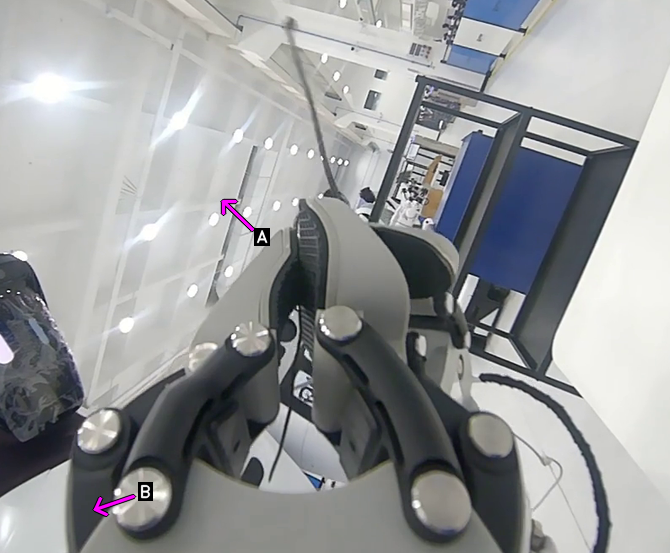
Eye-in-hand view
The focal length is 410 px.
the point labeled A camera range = 20 feet
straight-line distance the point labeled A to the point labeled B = 21 feet
